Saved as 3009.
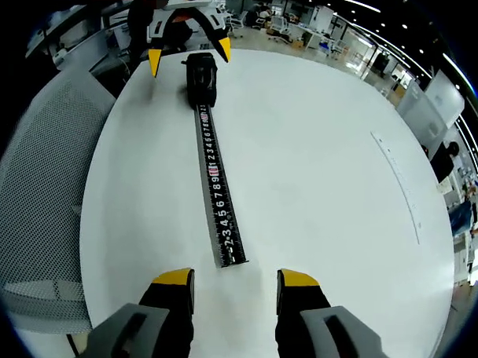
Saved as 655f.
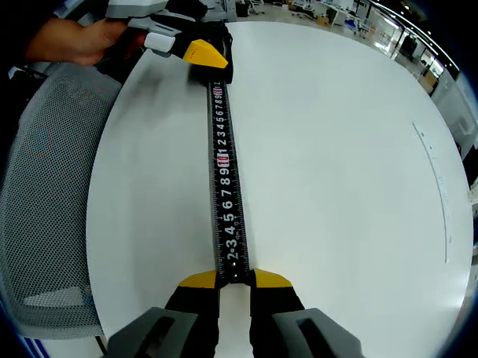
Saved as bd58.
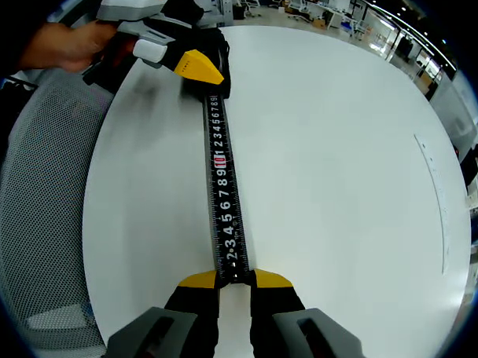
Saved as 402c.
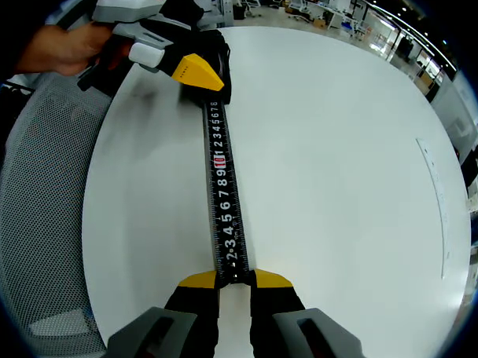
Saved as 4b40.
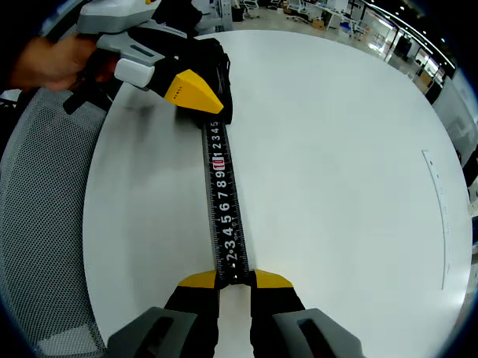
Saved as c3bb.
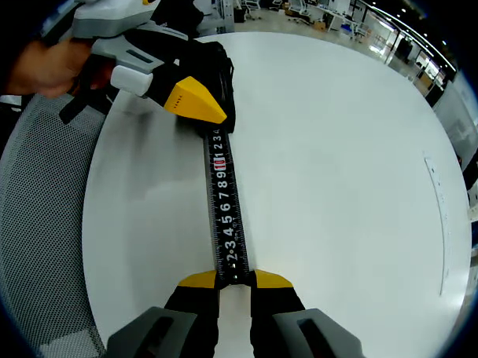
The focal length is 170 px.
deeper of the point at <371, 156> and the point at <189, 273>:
the point at <371, 156>
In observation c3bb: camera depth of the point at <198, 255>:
12.7 centimetres
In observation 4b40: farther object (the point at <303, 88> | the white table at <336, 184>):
the point at <303, 88>
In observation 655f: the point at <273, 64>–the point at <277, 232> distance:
23.8 centimetres
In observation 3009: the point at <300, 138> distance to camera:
23.5 centimetres
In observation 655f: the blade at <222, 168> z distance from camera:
13.3 centimetres
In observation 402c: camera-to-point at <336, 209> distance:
13.5 centimetres
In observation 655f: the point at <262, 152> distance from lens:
15.7 centimetres
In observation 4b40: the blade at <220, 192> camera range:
12.6 centimetres
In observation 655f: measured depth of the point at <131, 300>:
10.9 centimetres
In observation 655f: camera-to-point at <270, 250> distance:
12.6 centimetres
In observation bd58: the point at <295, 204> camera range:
14.0 centimetres
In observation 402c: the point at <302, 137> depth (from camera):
16.3 centimetres
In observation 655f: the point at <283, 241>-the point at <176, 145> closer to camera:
the point at <283, 241>
